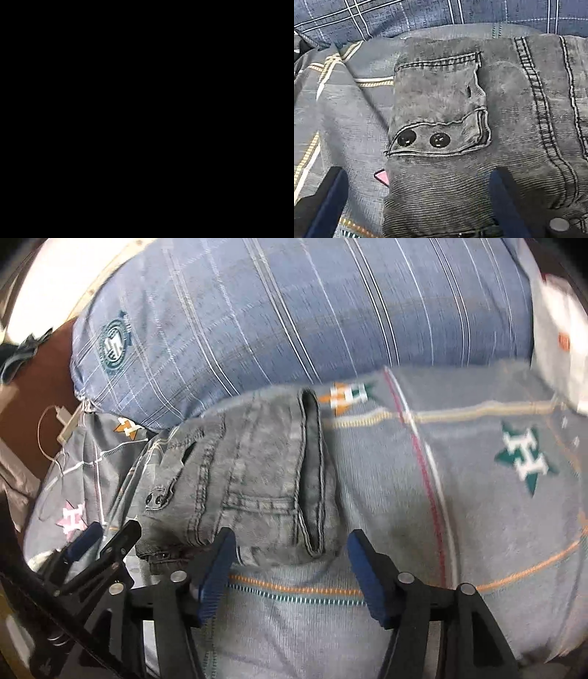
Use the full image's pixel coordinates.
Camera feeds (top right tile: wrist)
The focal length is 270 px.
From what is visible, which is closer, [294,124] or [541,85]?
[541,85]

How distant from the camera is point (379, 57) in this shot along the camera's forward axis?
0.36 m

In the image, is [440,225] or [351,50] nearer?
[440,225]

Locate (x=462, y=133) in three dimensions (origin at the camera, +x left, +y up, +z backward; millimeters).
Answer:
(-15, -10, -182)

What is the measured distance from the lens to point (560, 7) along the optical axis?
36.4 cm

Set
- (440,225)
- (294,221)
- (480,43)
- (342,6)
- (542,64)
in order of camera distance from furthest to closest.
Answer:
(342,6) → (480,43) → (542,64) → (440,225) → (294,221)

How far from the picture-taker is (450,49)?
0.857ft

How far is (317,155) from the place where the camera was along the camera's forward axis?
0.26m

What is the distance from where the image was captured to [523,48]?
23.2 centimetres

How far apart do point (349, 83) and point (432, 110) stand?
0.442ft

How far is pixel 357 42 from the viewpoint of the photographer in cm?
42.5

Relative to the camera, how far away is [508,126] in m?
0.18

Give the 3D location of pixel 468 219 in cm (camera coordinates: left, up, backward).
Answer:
(-1.6, -5.7, -14.3)

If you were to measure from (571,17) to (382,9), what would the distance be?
0.993 ft

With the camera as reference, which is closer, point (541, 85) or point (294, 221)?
point (294, 221)

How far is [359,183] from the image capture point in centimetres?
22.3

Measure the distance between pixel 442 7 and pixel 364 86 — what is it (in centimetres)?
17.0

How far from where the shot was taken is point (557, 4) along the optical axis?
361 mm

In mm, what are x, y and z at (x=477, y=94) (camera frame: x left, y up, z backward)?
(-28, 18, -203)

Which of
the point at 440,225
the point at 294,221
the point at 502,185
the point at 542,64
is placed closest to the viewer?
the point at 294,221

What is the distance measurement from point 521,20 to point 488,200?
12.99 inches

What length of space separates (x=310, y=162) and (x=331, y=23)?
25.6 centimetres

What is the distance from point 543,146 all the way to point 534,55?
9.5 cm
